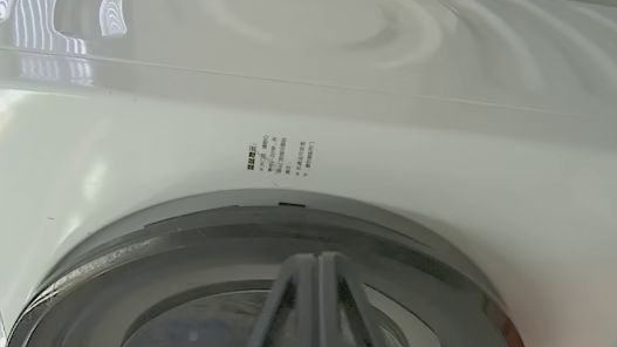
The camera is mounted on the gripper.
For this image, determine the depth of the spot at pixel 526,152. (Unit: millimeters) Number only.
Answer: 410
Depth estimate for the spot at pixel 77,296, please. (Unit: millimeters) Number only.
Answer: 427
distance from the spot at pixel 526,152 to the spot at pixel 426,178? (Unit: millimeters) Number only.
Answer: 72
